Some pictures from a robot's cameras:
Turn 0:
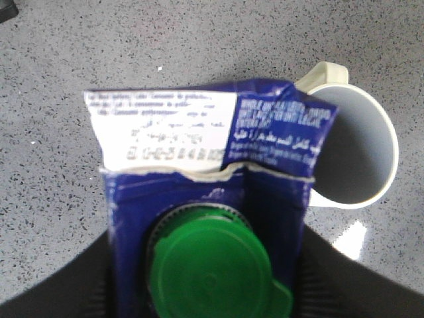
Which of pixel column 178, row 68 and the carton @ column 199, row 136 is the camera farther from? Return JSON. {"estimate": "pixel column 178, row 68"}
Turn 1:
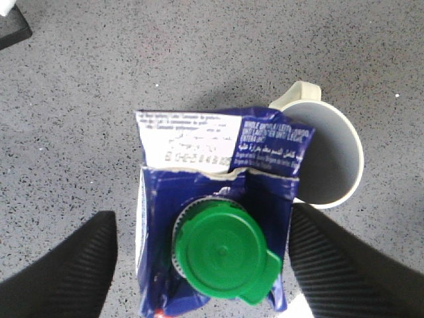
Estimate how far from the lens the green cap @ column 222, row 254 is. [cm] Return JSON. {"estimate_cm": 10.9}
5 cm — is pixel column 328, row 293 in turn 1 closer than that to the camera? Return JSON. {"estimate": false}
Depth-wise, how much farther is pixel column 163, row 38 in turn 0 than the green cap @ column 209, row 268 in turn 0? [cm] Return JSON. {"estimate_cm": 23.8}
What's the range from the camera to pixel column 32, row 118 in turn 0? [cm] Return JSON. {"estimate_cm": 27.3}
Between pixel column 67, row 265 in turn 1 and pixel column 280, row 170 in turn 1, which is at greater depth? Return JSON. {"estimate": "pixel column 280, row 170 in turn 1"}
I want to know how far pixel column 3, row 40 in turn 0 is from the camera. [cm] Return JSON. {"estimate_cm": 27.9}
